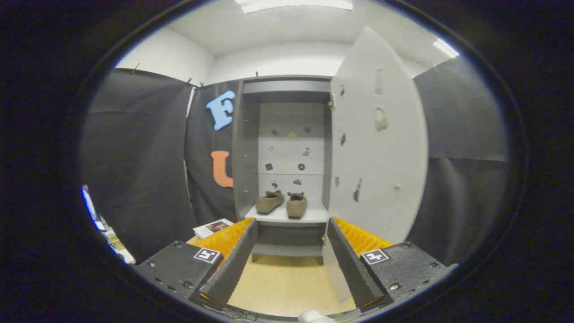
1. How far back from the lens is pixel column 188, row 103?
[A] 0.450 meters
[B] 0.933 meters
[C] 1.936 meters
[B] 0.933 meters
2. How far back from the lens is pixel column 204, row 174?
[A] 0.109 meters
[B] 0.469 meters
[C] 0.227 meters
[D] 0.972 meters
[D] 0.972 meters
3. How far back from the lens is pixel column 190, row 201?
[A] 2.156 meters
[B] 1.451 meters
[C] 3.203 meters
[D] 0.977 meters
[D] 0.977 meters
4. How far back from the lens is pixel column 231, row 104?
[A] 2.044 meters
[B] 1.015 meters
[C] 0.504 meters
[B] 1.015 meters
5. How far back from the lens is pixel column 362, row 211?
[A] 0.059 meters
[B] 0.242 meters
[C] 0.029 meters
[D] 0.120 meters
[B] 0.242 meters
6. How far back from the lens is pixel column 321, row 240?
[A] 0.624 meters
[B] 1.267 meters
[A] 0.624 meters
